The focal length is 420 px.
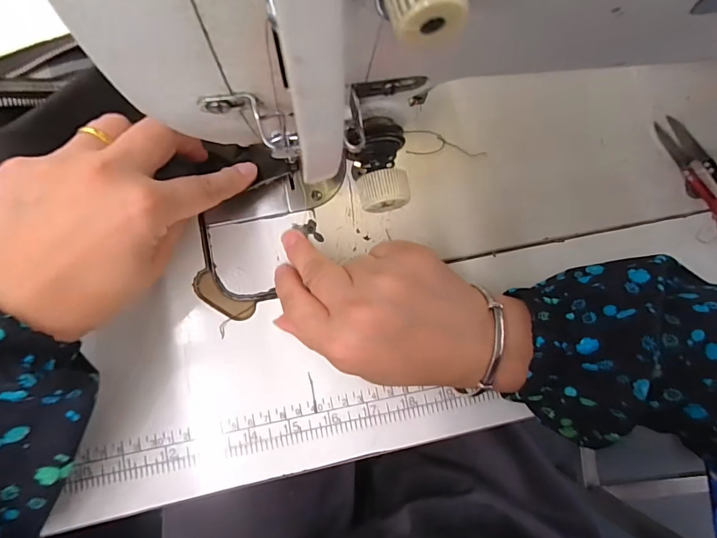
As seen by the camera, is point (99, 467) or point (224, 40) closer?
point (224, 40)

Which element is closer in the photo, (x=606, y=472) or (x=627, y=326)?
(x=627, y=326)

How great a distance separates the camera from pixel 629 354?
208 millimetres

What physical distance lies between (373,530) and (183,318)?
0.871 feet

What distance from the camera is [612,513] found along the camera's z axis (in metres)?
0.807

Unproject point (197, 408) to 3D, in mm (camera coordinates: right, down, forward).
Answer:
(-102, 88, 270)

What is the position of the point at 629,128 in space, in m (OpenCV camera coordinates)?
(0.194, -0.101, 0.299)

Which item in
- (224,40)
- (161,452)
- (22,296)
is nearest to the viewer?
(224,40)

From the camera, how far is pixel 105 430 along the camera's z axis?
0.866 feet

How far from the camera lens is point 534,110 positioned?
0.308m

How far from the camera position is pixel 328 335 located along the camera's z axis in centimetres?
21.7

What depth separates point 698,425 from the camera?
0.231 m

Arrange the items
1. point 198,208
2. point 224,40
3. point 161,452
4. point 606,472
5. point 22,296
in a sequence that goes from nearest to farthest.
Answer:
point 224,40 → point 22,296 → point 198,208 → point 161,452 → point 606,472

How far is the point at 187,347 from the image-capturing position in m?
0.274

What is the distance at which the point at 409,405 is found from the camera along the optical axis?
277 mm

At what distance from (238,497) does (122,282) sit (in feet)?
0.754

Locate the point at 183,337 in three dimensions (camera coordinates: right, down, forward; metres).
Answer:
(-0.113, 0.044, 0.275)

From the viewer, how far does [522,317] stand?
22.8 cm

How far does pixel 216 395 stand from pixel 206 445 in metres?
0.030

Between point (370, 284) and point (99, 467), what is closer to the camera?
point (370, 284)

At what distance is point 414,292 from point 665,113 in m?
0.229

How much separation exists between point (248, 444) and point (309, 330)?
0.319 ft

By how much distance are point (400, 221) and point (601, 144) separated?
16.0cm
